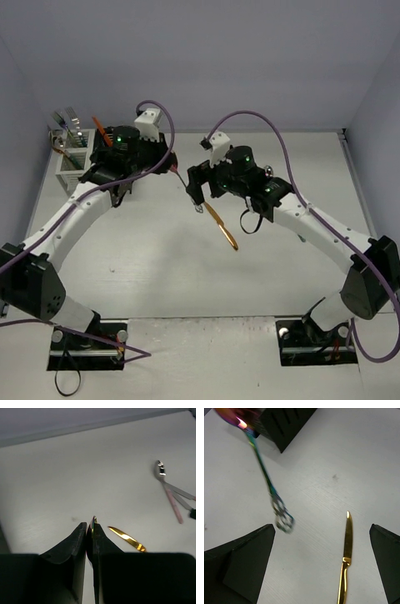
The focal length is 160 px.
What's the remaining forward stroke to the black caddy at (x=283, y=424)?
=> 31.5 cm
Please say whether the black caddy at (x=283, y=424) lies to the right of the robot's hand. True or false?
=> false
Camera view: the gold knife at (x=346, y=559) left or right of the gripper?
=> right
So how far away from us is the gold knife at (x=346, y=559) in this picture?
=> 34.6 cm
